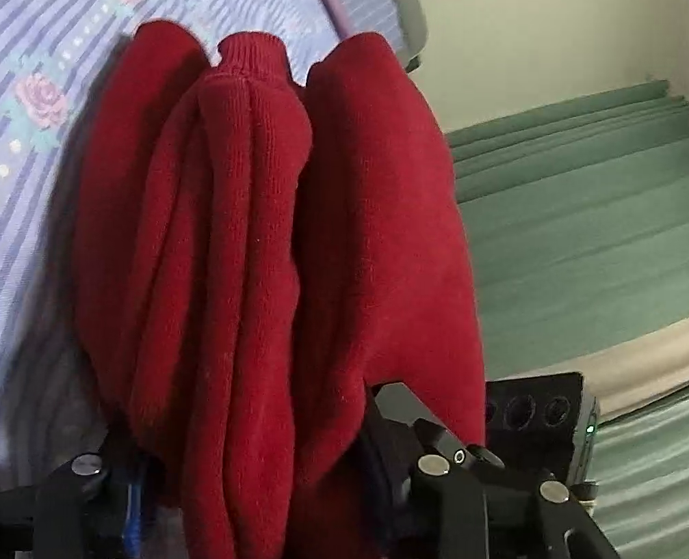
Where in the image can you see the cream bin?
cream bin not found
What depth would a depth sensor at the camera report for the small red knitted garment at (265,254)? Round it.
8 cm
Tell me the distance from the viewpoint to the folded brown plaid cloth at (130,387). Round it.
no folded brown plaid cloth in view
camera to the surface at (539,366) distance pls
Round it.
160 cm
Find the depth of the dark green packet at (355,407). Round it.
not visible
